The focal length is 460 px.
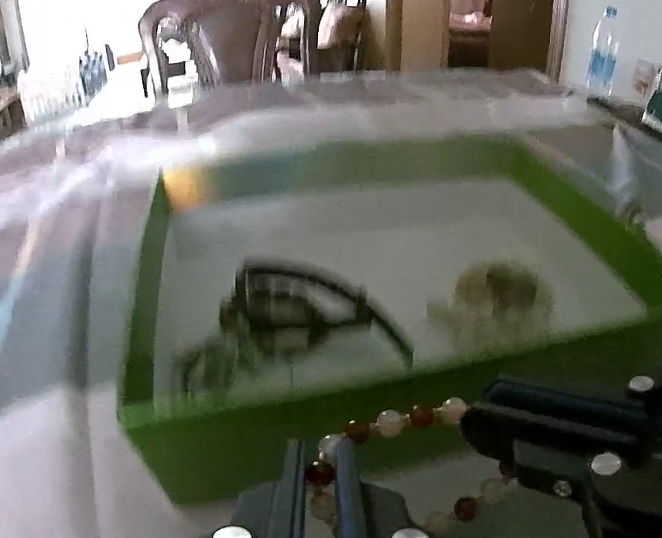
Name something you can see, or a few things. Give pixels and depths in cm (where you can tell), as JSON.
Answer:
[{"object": "green box", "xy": [243, 452], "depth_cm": 15.5}, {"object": "black watch", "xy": [317, 304], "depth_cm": 28.2}, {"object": "pale bracelet", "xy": [499, 300]}]

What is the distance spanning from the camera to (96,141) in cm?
57.9

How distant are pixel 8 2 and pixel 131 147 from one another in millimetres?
5688

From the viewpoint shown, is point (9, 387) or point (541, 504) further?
point (9, 387)

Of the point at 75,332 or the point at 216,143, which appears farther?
the point at 216,143

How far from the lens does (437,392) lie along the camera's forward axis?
0.519ft

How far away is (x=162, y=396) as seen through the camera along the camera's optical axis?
193 millimetres

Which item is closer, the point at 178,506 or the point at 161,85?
the point at 178,506

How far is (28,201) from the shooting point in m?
0.448

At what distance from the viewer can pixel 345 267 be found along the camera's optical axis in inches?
12.32

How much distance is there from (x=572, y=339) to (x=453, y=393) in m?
0.055

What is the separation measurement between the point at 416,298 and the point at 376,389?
0.144 metres

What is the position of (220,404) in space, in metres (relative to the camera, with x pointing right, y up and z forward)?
(-0.035, -0.043, 0.138)

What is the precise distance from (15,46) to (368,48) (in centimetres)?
448.8

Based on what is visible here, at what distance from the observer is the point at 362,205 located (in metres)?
0.339

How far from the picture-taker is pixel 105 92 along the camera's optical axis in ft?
13.839

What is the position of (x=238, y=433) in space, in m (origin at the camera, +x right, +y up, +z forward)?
(-0.032, -0.056, 0.147)

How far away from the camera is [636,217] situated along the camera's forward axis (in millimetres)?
352
